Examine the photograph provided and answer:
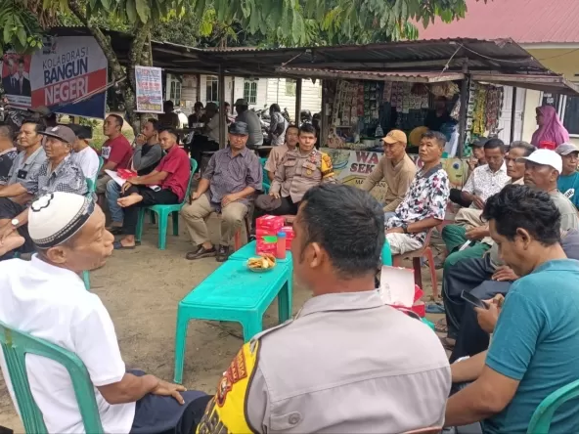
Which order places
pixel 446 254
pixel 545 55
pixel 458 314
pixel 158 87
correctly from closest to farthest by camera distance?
pixel 458 314 < pixel 446 254 < pixel 158 87 < pixel 545 55

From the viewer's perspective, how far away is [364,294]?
4.52ft

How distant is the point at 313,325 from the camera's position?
1308 millimetres

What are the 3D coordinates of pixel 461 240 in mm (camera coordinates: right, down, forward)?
(1421, 198, 4822)

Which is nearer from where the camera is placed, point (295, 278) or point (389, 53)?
point (295, 278)

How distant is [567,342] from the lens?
1.77m

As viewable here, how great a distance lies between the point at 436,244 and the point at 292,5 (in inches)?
119

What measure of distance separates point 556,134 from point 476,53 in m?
2.15

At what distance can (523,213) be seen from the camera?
80.4 inches

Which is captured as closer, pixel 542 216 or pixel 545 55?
pixel 542 216

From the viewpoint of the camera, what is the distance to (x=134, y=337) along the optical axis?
13.1 ft

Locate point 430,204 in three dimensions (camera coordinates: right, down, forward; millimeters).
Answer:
(1074, -93, 4437)

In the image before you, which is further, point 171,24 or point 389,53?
point 171,24

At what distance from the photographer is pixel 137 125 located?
293 inches

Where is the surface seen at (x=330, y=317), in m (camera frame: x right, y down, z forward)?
(0.09, 0.23, 1.33)

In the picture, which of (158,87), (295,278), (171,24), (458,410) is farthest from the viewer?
(171,24)

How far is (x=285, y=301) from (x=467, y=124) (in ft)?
12.7

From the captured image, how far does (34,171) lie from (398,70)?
506 centimetres

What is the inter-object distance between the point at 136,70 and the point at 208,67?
3.90m

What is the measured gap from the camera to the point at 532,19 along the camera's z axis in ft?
48.9

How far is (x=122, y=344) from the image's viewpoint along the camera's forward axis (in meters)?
3.88

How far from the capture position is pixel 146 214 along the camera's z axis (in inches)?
305

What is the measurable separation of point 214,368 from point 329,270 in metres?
2.41
